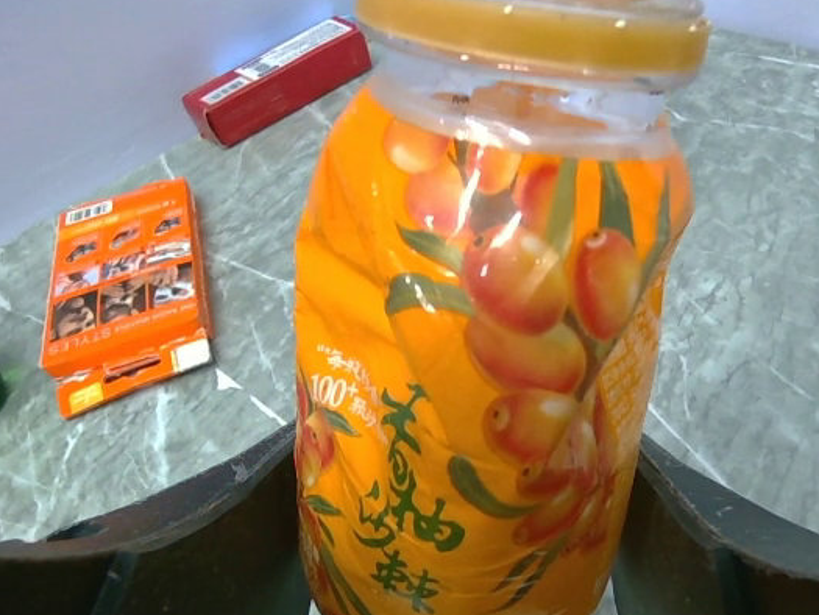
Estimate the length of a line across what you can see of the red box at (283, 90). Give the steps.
True size ~ 6.0 cm
Edge pixels: (263, 53), (294, 111)
Apparent size = sqrt((294 - 263)**2 + (111 - 53)**2) = 66 px
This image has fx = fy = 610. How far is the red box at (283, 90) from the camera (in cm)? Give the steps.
Distance from the camera = focal length * true size / apparent size = 610 * 6.0 / 66 = 55.5 cm
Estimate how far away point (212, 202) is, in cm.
51.4
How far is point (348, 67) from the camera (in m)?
0.623
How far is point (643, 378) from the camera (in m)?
0.089
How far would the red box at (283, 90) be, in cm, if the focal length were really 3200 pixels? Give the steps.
Distance from the camera = focal length * true size / apparent size = 3200 * 6.0 / 66 = 290.9 cm
